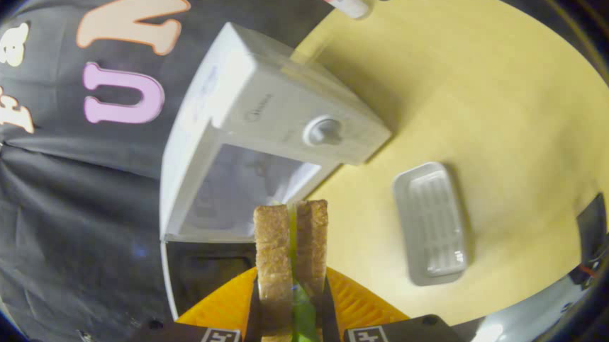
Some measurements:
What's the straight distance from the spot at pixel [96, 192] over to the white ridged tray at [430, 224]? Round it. 42 inches
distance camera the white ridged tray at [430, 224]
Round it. About 10 inches from the camera.
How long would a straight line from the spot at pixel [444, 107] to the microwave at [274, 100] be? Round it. About 10 inches.
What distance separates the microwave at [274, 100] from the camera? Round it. About 8 inches.
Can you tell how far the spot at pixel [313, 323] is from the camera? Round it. The camera is 3 inches from the spot at pixel [313, 323].
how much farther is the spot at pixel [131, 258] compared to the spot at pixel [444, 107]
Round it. By about 20 inches.
